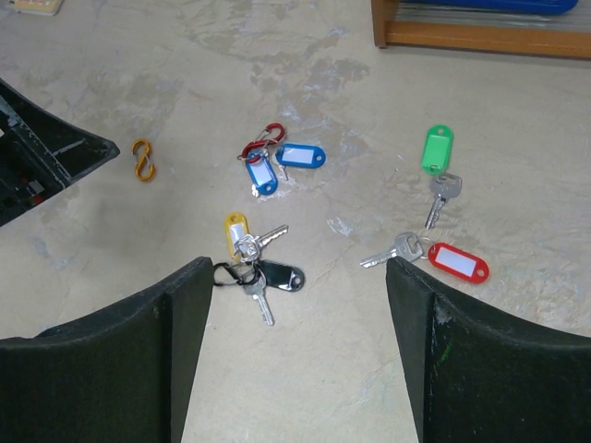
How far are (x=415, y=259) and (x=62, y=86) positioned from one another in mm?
480

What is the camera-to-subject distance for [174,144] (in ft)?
1.295

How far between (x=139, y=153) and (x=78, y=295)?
165mm

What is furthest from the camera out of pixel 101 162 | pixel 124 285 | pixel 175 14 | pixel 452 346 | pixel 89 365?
pixel 175 14

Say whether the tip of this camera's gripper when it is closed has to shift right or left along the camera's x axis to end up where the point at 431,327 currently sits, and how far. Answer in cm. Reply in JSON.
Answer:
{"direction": "right", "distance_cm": 3.7}

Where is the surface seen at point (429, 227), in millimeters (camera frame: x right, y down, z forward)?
(109, 1, 308)

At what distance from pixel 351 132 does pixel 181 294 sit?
27.5 centimetres

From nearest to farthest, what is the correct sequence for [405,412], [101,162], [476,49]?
[405,412] → [101,162] → [476,49]

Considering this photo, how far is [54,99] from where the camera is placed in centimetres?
45.8

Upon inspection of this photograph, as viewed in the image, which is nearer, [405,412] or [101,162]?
[405,412]

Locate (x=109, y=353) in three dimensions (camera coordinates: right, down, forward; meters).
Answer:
(-0.038, 0.025, 0.070)

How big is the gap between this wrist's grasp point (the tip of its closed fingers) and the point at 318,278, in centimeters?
17.5

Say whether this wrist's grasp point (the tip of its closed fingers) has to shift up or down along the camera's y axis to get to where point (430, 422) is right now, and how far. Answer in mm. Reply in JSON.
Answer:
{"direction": "down", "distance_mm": 39}

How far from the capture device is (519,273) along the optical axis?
28.4cm

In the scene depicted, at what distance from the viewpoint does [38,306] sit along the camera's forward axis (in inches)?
15.19

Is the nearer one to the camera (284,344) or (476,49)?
(284,344)

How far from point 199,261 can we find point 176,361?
40mm

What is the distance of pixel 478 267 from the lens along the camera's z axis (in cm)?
28.9

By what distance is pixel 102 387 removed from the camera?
0.224ft

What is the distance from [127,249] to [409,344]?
0.336 m

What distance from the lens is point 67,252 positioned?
39.4 cm

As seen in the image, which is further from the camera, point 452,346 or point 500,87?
point 500,87

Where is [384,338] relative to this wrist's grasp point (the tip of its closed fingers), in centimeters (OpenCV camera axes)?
(6.9, 7.6, 14.6)

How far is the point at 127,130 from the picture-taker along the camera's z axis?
41.6cm

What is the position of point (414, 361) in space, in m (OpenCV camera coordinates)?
(0.036, 0.043, 0.115)

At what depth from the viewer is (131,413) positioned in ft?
0.262

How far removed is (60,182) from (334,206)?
0.717 feet
